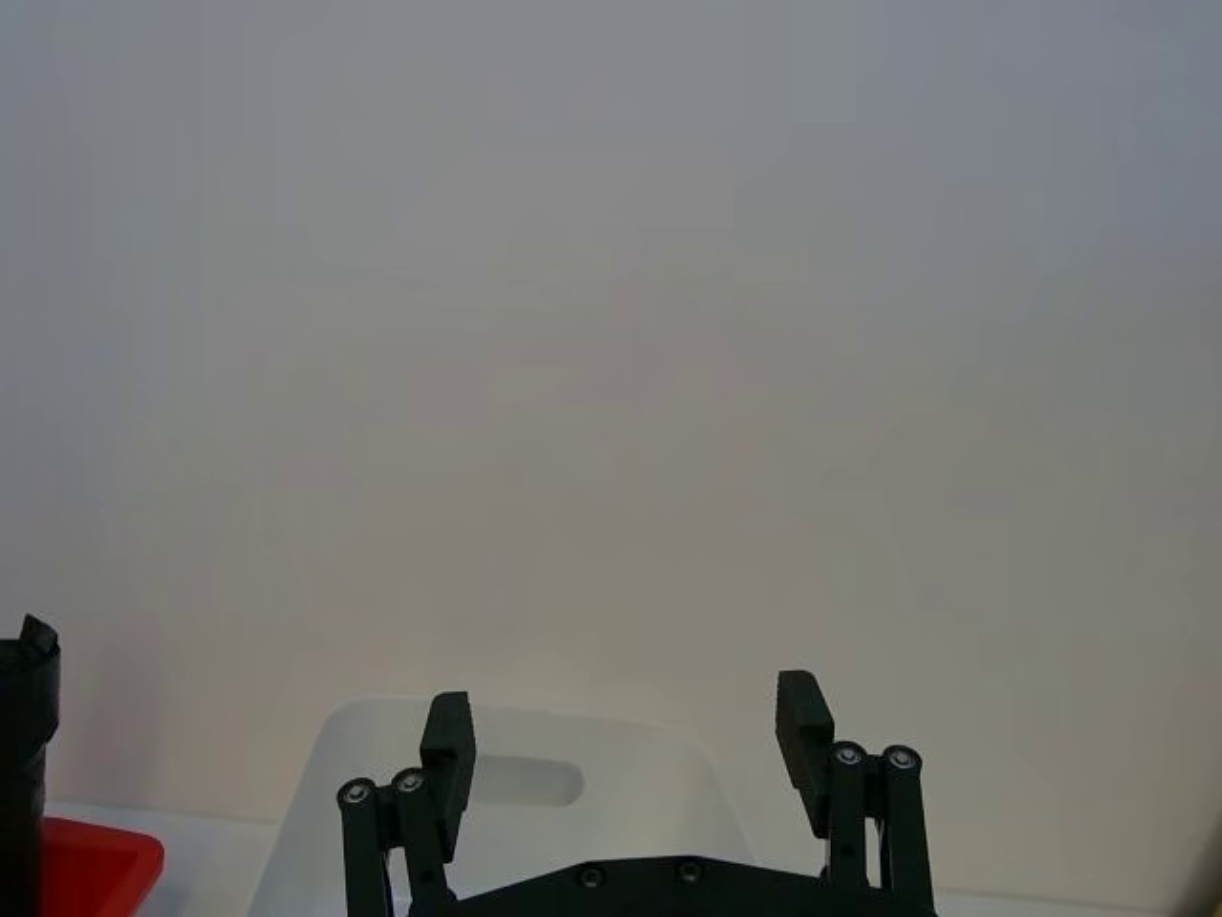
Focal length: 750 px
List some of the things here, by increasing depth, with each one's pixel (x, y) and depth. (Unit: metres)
1. red plastic tray: [88, 870], 0.307 m
2. white plastic bin: [550, 791], 0.401 m

